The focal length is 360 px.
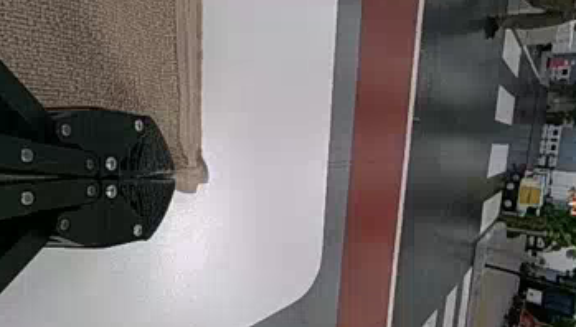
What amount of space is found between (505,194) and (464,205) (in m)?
3.576

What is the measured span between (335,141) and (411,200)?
1.423m

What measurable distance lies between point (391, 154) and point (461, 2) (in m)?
2.013

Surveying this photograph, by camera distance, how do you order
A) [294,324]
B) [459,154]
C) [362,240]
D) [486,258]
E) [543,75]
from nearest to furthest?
[294,324] → [362,240] → [459,154] → [486,258] → [543,75]

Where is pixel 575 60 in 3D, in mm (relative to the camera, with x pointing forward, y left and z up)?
(11626, -9448, 3393)

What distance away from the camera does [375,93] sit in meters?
2.229

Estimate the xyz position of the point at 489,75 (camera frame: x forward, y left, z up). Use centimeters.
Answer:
(497.8, -282.0, 123.6)

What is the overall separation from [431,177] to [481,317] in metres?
4.799

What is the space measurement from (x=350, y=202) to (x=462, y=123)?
2.664 m

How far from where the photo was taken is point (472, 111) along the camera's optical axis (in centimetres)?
439.1

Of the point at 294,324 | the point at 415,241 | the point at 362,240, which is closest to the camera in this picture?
the point at 294,324

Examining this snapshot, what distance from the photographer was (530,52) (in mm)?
8325

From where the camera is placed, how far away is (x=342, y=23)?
6.001 ft

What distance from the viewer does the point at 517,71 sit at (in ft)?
22.993

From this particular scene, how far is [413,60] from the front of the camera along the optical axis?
266.5 centimetres

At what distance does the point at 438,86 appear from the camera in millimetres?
3227

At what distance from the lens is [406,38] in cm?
252.3

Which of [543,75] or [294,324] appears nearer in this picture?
[294,324]

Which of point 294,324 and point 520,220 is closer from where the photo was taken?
point 294,324

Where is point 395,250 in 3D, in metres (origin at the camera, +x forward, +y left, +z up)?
(2.828, -0.859, -0.695)

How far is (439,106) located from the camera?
332.3 cm

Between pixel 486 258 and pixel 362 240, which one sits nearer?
pixel 362 240

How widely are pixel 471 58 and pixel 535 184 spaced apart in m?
4.504
